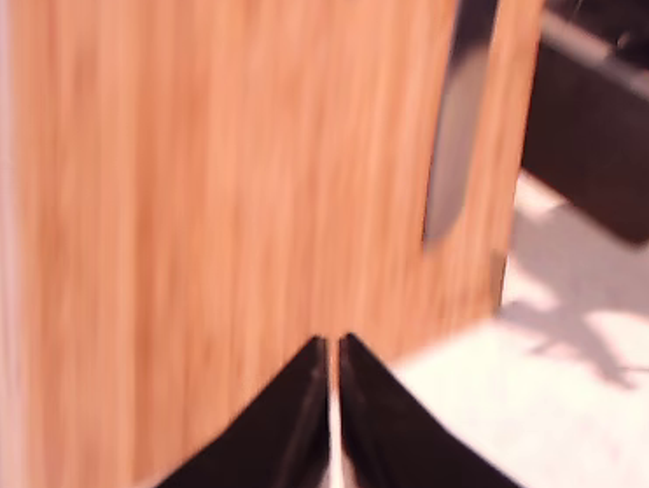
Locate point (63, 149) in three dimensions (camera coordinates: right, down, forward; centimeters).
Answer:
(-7.2, -2.6, 21.6)

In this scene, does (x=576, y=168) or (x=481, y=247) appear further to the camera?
(x=576, y=168)

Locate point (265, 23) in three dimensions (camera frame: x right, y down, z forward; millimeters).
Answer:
(-19, -72, 253)

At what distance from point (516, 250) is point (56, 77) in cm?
38.1

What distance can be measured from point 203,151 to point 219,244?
3.7 cm

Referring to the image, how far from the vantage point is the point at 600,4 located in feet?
3.295

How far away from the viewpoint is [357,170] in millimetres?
315

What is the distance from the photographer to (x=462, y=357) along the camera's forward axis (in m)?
0.418

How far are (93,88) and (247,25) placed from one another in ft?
0.187

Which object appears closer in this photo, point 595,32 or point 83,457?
point 83,457

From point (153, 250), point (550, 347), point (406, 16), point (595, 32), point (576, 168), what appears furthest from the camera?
point (595, 32)

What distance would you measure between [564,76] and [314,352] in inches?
33.26

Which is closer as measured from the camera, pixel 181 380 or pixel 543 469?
pixel 181 380

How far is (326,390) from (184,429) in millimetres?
192

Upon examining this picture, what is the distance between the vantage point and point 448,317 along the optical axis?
41.1cm

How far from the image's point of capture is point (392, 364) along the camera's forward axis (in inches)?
15.33

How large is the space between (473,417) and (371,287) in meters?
0.086

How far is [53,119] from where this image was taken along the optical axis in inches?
8.28

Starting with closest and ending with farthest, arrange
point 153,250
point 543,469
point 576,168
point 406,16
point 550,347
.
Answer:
point 153,250, point 406,16, point 543,469, point 550,347, point 576,168

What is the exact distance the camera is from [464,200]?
38.3 centimetres

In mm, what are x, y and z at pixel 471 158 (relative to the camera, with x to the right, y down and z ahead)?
(70, -41, 375)

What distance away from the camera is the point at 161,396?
0.917ft

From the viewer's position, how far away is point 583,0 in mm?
1023
